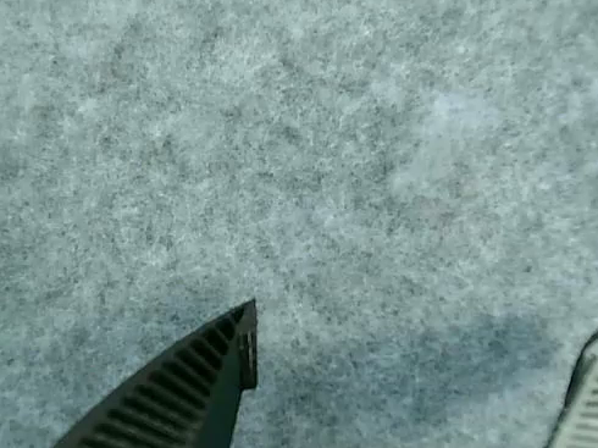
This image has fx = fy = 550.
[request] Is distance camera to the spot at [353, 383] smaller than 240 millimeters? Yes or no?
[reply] Yes
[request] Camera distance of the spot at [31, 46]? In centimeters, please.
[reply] 14.4 centimeters
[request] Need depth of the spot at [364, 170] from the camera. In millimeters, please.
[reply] 131 millimeters
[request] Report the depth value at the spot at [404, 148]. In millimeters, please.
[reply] 130 millimeters
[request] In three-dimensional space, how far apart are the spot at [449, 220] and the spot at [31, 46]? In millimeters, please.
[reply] 115 millimeters
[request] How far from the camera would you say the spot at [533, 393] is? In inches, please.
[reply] 4.8 inches
